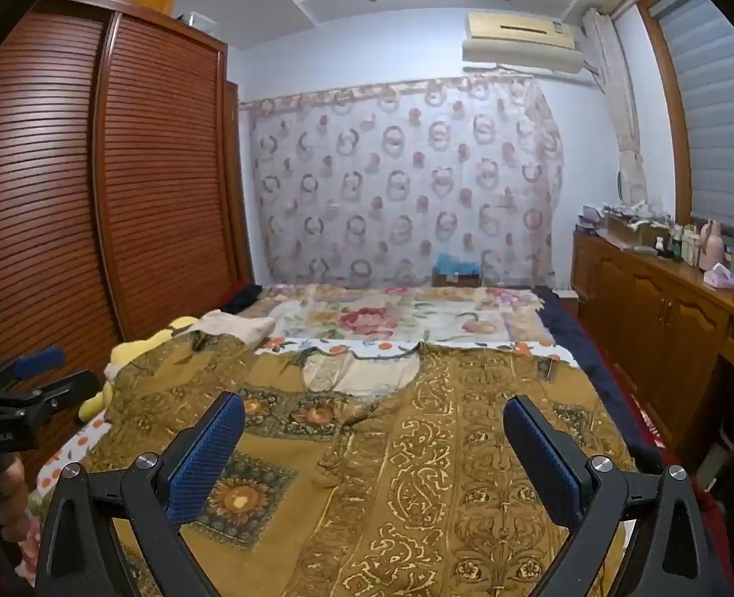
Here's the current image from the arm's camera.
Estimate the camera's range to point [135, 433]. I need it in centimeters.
28.1 cm

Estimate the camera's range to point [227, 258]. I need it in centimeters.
140.0 cm

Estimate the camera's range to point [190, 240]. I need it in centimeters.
113.7 cm

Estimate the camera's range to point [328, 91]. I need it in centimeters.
193.7 cm

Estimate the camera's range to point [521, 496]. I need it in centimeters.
19.3 cm

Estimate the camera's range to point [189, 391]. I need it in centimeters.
36.9 cm

